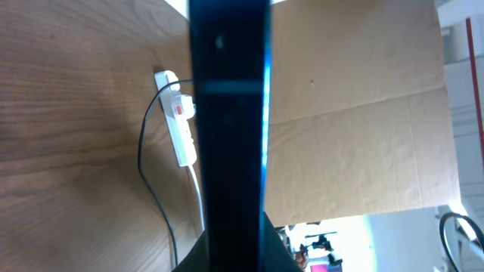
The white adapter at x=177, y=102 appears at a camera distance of 50.2 centimetres.
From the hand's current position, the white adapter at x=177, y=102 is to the left.
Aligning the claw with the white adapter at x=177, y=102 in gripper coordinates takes 13.7 centimetres to the left and 8.6 centimetres down.
